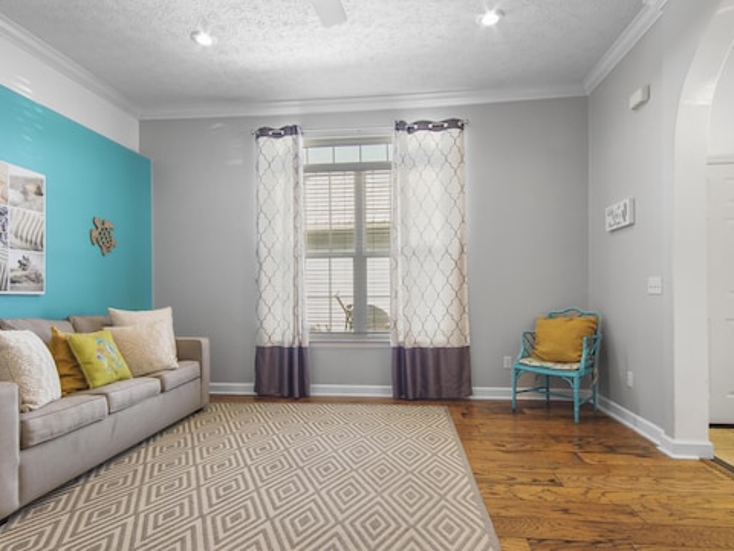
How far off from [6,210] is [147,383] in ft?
5.04

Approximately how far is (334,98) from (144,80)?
1760 millimetres

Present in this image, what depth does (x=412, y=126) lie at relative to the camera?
15.1ft

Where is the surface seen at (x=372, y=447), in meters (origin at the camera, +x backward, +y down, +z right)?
(-3.19, 1.17, 0.04)

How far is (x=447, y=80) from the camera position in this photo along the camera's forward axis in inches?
171

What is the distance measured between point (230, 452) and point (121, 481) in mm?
669

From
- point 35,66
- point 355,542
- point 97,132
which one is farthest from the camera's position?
point 97,132

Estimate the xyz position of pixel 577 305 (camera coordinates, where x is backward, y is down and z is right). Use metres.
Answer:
(-4.52, 0.29, 2.02)

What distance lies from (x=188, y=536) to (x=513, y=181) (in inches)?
155

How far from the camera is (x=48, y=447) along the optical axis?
7.79 feet

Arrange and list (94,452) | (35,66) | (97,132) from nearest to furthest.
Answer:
(94,452)
(35,66)
(97,132)

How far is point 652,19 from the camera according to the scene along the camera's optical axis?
3.24 meters

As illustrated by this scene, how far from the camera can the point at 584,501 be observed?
239 cm

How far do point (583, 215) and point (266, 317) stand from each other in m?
3.24

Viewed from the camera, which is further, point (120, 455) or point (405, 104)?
point (405, 104)

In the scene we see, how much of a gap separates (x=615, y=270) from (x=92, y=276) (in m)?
4.46

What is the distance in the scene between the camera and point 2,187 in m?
3.19

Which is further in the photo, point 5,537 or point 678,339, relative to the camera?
point 678,339

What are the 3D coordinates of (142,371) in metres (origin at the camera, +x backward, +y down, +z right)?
(-3.56, 0.73, -1.70)

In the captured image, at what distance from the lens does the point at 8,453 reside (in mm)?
2135

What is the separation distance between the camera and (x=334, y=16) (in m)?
2.59

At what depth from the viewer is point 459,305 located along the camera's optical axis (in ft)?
14.9

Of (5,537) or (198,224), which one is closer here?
(5,537)
